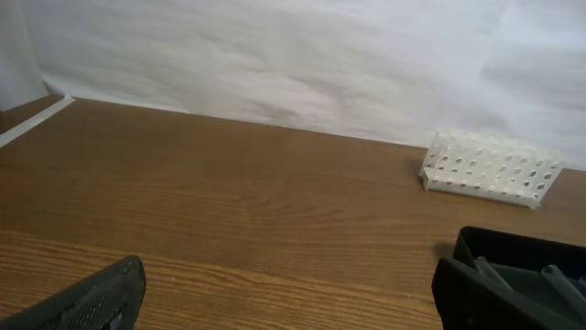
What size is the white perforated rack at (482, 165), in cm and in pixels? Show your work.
Real size ≈ 19.1 cm
Edges: (426, 156), (554, 179)
Apparent size = √((554 − 426)² + (179 − 156)²) = 130 px
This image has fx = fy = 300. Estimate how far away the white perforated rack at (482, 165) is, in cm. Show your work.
Depth = focal length × real size / apparent size = 300 × 19.1 / 130 = 44.1 cm
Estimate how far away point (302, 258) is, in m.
0.331
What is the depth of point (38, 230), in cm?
32.0
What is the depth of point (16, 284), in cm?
26.4
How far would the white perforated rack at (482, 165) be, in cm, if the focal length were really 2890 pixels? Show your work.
Depth = focal length × real size / apparent size = 2890 × 19.1 / 130 = 424.6 cm
